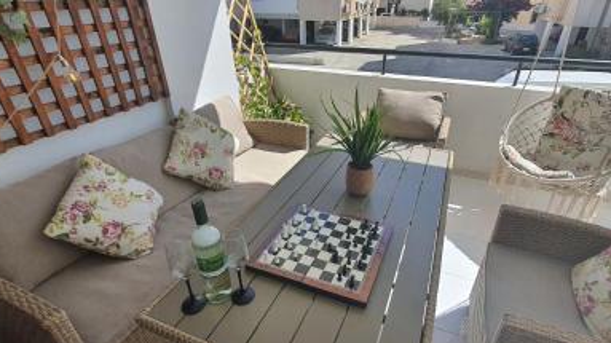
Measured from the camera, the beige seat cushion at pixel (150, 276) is 152cm away.
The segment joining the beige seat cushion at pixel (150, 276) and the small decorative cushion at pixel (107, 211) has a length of 31cm.
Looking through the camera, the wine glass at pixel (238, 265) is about 116cm away.
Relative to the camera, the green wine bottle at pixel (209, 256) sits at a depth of 109cm.
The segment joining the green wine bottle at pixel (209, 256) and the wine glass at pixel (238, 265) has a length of 11cm.
